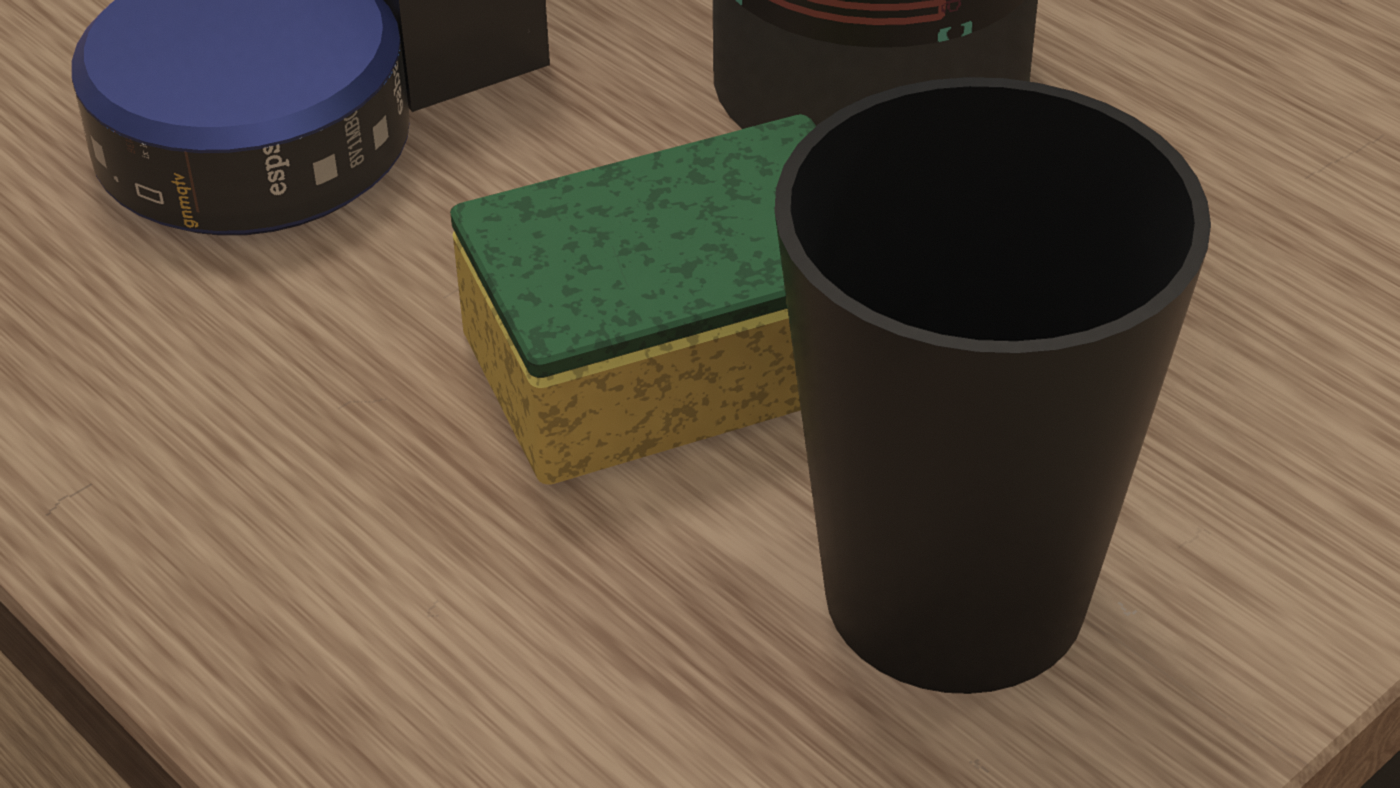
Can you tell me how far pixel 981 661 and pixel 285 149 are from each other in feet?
0.734

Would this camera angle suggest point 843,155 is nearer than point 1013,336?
Yes

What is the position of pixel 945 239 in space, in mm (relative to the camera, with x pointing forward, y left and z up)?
(495, -51, 32)

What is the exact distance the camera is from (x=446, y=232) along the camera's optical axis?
613mm

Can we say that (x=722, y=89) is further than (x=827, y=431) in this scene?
Yes

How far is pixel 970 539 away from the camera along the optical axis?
459 mm

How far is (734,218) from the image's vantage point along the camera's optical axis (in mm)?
552

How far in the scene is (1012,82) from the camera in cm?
47.4

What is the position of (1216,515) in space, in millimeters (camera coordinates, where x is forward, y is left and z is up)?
(537, -117, -27)

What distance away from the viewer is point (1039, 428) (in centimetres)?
43.4

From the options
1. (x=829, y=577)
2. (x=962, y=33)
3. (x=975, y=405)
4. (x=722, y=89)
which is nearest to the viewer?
(x=975, y=405)

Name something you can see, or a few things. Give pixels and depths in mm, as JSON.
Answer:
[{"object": "can", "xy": [241, 108], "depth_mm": 594}]

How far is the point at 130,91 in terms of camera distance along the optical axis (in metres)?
0.600

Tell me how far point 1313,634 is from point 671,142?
0.224 meters

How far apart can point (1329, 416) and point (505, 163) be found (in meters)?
0.224

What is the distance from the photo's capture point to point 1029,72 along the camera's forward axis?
0.645m

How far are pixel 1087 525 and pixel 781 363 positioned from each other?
0.341ft

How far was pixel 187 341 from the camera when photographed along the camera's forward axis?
58.4 centimetres
